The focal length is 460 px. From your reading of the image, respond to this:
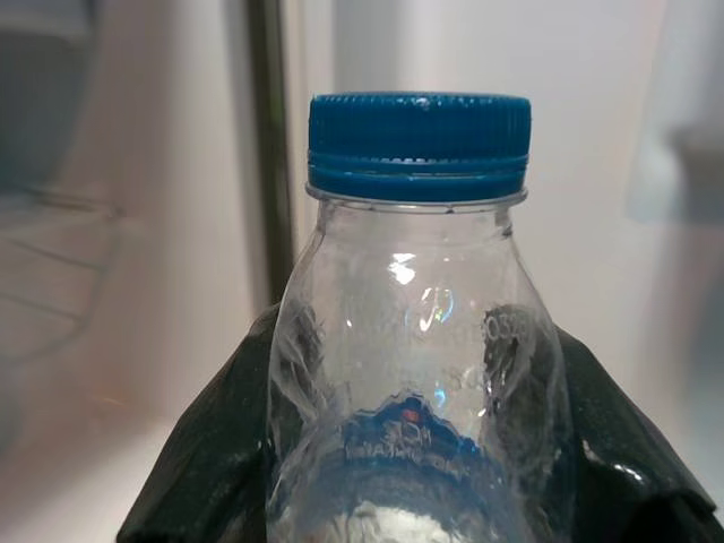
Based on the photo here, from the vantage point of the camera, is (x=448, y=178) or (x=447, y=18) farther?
(x=447, y=18)

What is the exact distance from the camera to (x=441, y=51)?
0.219 metres

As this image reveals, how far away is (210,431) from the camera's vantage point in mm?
62

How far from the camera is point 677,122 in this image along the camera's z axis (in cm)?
20.7

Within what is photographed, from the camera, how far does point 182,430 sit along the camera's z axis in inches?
2.52

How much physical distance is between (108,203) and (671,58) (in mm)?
319

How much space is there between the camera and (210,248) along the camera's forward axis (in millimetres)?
281

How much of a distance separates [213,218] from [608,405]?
0.811 feet

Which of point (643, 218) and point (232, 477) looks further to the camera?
point (643, 218)

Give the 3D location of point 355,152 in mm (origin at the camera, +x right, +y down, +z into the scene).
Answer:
(-1, -16, 63)

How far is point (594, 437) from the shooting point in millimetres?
63

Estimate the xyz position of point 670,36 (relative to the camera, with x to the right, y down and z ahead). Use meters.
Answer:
(0.127, -0.098, 0.190)

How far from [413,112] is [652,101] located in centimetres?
20.0

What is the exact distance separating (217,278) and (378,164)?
24.5 cm

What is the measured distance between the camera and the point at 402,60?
226 mm

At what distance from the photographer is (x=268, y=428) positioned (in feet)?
0.212

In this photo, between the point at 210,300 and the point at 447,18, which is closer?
the point at 447,18

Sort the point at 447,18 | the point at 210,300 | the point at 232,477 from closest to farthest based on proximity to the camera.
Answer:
the point at 232,477 → the point at 447,18 → the point at 210,300

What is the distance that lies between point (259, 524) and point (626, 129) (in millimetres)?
231

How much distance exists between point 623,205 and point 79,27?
0.315 m

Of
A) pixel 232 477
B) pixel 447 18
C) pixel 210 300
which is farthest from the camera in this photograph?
pixel 210 300

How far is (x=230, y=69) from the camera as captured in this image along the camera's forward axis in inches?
9.46

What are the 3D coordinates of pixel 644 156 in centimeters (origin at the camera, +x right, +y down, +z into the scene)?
(13.5, -5.6, 22.2)
